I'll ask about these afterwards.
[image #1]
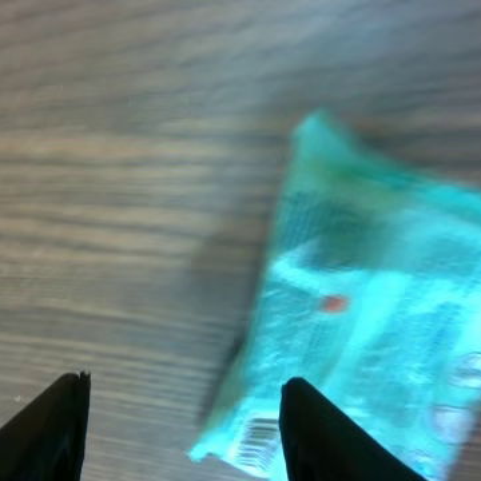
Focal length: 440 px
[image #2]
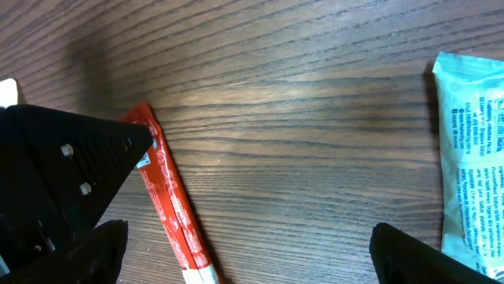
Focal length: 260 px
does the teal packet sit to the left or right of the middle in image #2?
right
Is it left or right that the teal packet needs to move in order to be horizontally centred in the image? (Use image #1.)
left
